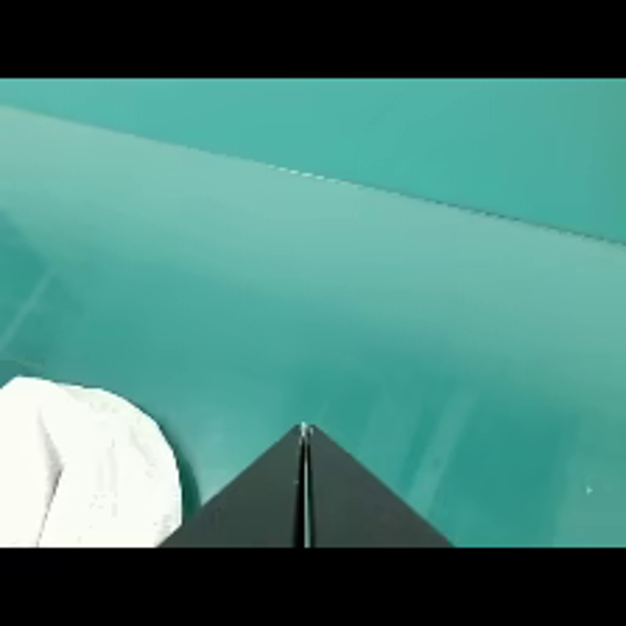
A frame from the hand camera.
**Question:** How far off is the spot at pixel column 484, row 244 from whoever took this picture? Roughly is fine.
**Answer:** 67 cm

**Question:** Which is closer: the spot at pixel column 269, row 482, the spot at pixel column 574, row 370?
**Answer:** The spot at pixel column 269, row 482

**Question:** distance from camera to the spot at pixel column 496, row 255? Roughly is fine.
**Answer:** 66 cm

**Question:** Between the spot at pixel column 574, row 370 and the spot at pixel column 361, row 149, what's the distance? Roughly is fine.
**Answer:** 31 cm

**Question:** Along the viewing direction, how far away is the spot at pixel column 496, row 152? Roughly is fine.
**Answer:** 62 cm

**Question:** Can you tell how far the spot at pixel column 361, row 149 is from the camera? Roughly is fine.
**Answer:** 69 cm

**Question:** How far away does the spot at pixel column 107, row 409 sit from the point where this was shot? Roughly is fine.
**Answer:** 61 cm

